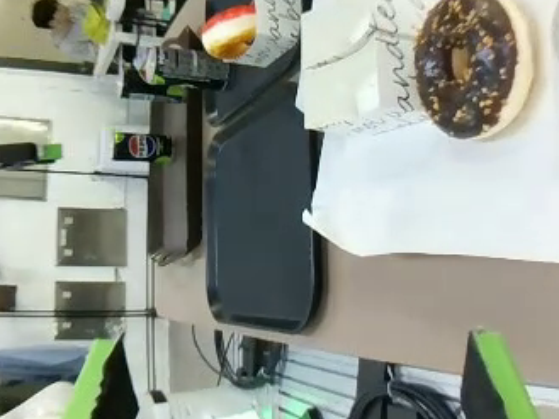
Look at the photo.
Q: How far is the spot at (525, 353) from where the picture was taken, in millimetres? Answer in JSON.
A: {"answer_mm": 343}
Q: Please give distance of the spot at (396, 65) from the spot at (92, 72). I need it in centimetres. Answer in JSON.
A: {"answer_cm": 387.5}
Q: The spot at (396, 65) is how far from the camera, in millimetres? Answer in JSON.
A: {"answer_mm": 388}
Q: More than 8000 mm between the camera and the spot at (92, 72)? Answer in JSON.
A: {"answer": false}
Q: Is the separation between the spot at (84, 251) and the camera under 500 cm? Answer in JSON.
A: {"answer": true}
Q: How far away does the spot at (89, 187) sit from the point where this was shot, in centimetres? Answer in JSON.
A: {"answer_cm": 401.0}
